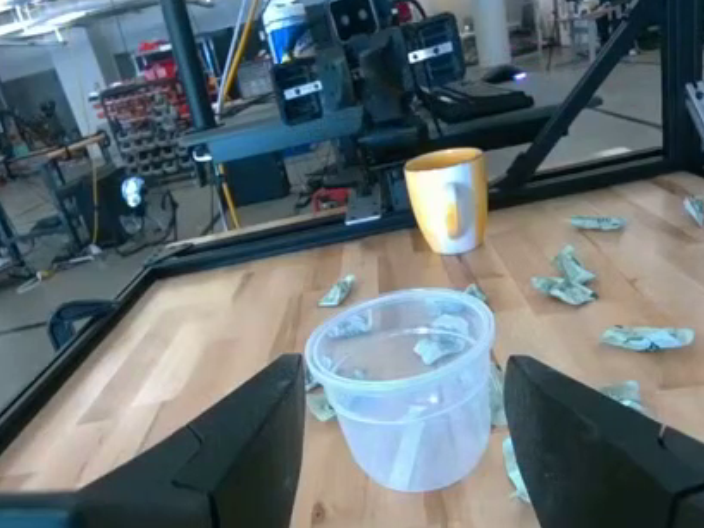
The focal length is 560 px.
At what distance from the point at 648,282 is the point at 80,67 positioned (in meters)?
3.71

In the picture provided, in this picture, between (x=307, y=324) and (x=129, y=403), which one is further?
(x=307, y=324)

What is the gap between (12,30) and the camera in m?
3.23

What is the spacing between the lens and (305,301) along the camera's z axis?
1.486 feet

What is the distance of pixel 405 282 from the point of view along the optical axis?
0.44 meters

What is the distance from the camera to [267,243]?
1.877 feet

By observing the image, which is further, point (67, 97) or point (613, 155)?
point (67, 97)

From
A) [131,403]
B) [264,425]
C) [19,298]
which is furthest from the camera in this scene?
[19,298]

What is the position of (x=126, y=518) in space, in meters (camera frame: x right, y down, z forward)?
(-0.016, 0.019, 0.040)

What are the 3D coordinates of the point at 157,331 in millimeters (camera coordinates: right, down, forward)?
(-161, 56, 462)

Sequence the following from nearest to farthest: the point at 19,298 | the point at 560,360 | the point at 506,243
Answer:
1. the point at 560,360
2. the point at 506,243
3. the point at 19,298

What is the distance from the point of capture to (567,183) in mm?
541

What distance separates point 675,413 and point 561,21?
3.17 meters

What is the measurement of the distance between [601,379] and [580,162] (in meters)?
0.35

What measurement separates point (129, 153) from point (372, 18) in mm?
3126

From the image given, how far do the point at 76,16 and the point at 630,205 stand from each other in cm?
360.6

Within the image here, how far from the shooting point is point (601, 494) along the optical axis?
7.1 centimetres

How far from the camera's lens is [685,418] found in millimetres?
263

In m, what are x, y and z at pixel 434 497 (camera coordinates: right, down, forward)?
(0.039, 0.109, 0.255)

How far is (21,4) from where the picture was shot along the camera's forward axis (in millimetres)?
3214

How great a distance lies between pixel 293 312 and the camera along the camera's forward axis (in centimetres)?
44.3

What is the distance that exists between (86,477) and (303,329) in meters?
0.17

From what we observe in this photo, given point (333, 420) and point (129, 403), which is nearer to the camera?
point (333, 420)
